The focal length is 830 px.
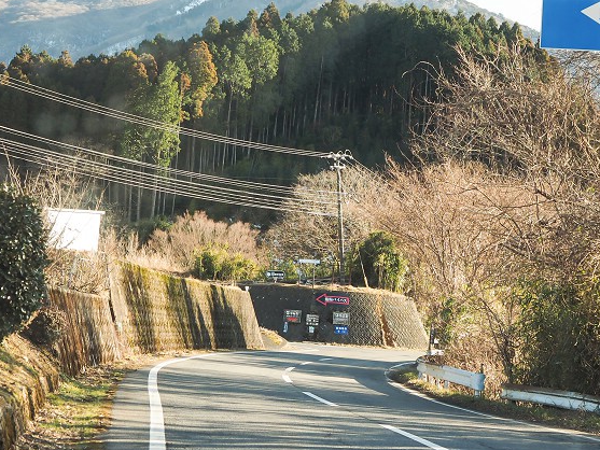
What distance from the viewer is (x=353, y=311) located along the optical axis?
57.0m

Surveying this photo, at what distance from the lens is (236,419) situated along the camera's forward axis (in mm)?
11362

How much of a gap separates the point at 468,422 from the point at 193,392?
4.95 meters

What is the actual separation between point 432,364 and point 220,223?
4864cm

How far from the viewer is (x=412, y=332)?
60.3 m

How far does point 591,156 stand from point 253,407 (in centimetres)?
754

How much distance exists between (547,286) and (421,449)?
887 centimetres

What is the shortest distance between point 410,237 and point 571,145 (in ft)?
47.6

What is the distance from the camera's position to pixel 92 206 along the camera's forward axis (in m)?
61.0

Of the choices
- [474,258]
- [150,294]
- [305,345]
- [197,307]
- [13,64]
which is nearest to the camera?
[474,258]

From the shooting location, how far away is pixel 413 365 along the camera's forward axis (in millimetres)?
32001

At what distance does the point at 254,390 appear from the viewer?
16504mm

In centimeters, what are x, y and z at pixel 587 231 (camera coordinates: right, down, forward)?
(441, 11, 1271)

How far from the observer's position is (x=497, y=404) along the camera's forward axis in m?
16.8

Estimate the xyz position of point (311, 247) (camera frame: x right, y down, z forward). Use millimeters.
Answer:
(993, 1839, 69743)

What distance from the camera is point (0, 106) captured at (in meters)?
67.8

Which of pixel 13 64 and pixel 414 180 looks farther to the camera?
pixel 13 64

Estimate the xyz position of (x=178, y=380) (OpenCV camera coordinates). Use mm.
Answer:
(-2519, 3221, 17408)

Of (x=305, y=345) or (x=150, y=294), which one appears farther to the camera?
(x=305, y=345)

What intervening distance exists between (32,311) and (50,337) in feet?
16.0

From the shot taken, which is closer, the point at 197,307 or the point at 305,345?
the point at 197,307

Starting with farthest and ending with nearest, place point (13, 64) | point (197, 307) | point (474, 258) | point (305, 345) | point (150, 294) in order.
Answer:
point (13, 64) > point (305, 345) > point (197, 307) > point (150, 294) > point (474, 258)

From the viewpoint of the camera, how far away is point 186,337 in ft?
113
